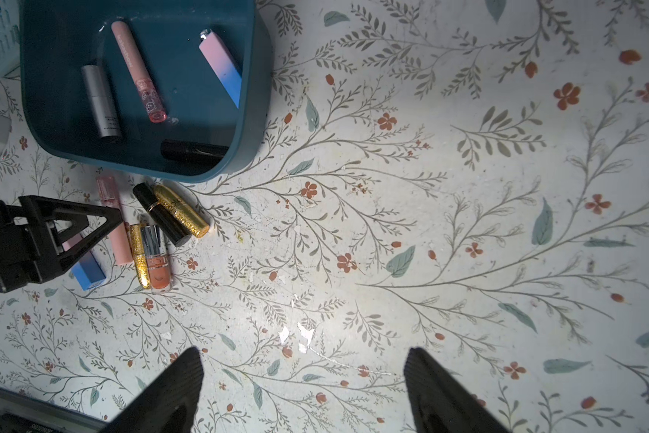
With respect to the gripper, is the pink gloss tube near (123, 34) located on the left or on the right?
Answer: left
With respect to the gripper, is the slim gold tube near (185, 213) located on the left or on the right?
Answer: left
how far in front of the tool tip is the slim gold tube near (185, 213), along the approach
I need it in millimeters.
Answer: 182
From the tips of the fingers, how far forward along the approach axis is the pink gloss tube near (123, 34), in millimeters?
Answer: 248
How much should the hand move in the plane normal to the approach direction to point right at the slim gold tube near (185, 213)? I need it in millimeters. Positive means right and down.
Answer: -134, 28
